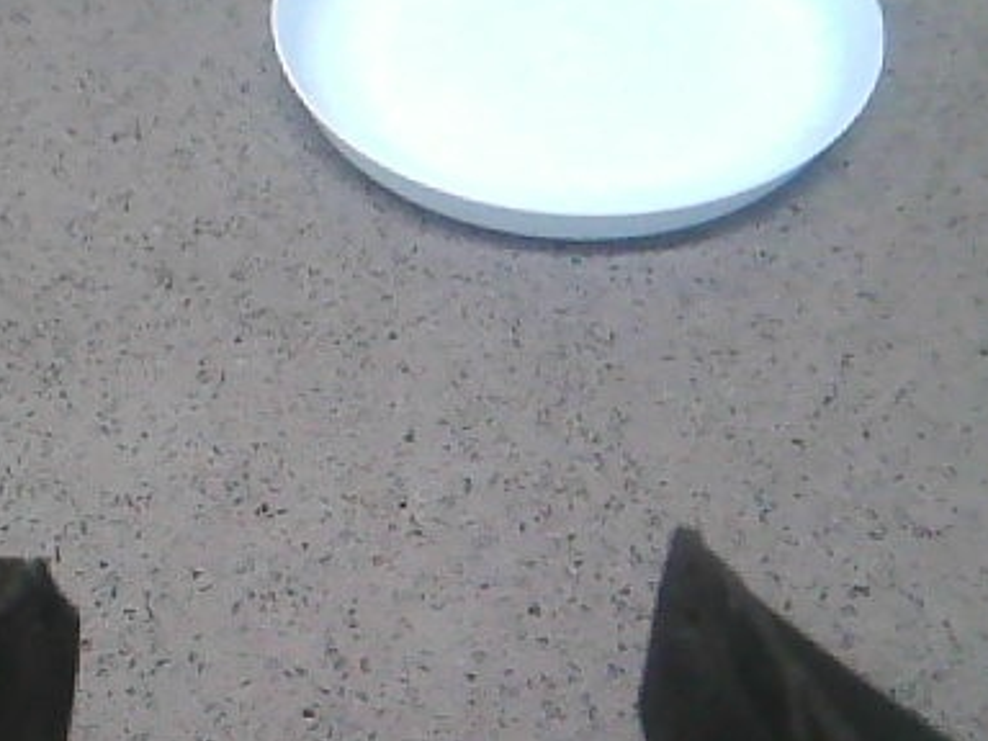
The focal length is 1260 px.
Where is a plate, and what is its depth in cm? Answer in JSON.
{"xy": [557, 37], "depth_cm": 41.1}
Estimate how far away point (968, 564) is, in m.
0.286
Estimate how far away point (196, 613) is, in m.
0.284
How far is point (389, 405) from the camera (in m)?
0.319
